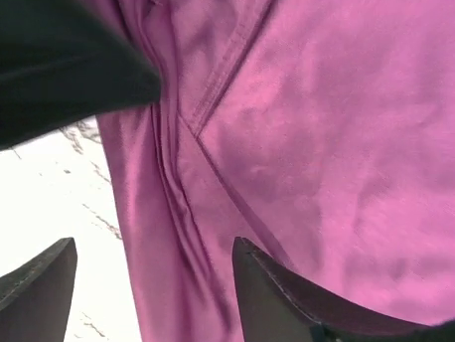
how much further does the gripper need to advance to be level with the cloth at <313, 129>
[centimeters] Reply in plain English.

Along the tool axis, the cloth at <313, 129> sits beyond the tool tip by 4.0 centimeters.

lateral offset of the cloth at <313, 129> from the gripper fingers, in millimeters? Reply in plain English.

The arm's lateral step to align the jaws with the cloth at <313, 129> is 64 millimeters to the right.

